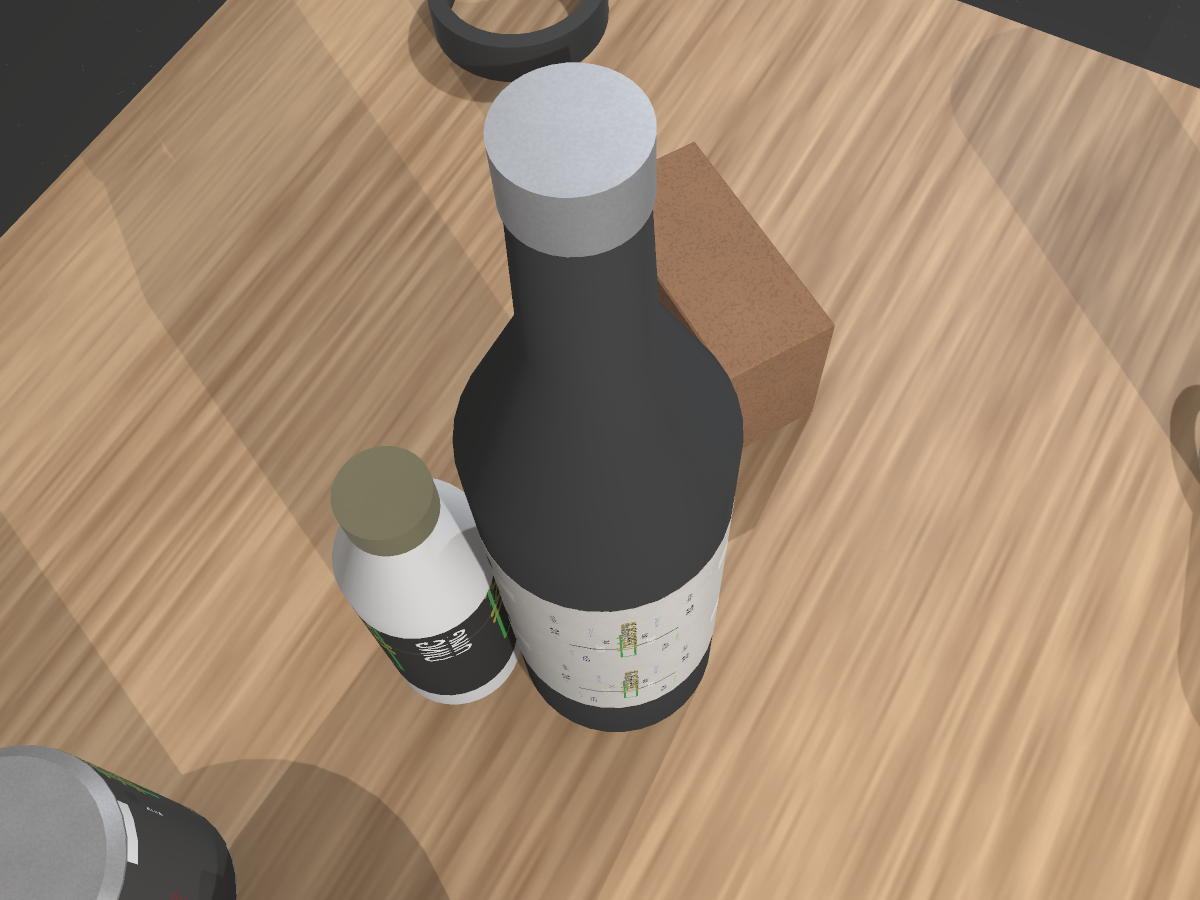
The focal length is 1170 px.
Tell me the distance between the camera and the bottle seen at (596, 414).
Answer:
25.8cm
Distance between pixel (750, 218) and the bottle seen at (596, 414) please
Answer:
23.9cm
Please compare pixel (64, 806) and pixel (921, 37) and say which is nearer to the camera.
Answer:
pixel (64, 806)
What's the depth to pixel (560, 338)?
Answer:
23.7cm
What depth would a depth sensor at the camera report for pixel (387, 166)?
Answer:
58.3cm
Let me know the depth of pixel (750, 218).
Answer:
47.2cm
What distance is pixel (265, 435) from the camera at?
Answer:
52.0cm
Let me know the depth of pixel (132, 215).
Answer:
57.6cm
